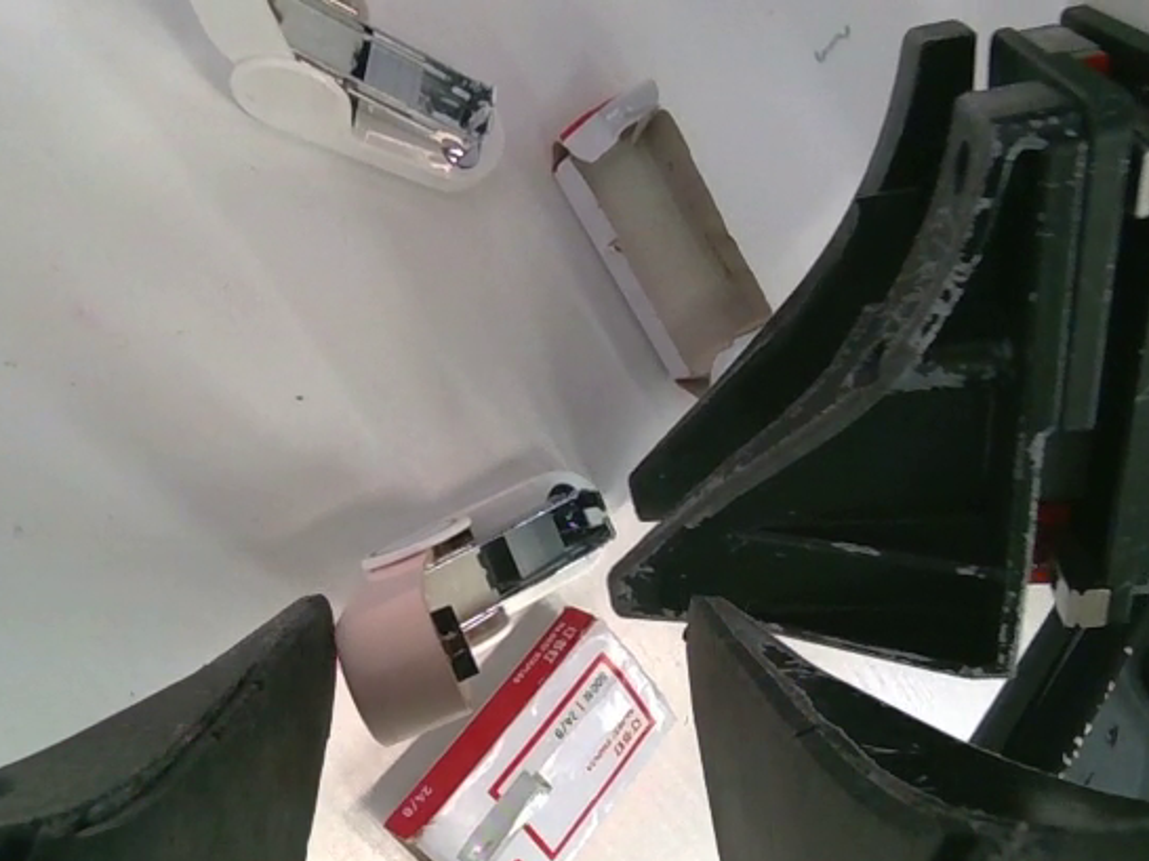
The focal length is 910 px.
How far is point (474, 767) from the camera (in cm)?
20.2
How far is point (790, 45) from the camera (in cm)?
28.8
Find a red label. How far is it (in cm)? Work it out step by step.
Location: (537, 668)
Edge pixels: (397, 834), (584, 612)
Span in pixels = √((584 − 397)² + (834 − 612)²) = 290 px
Actual span ≈ 6.6 cm
Distance from the camera = focal length × actual span ÷ span in pixels = 910 × 6.6 ÷ 290 = 20.7 cm
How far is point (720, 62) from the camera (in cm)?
27.4
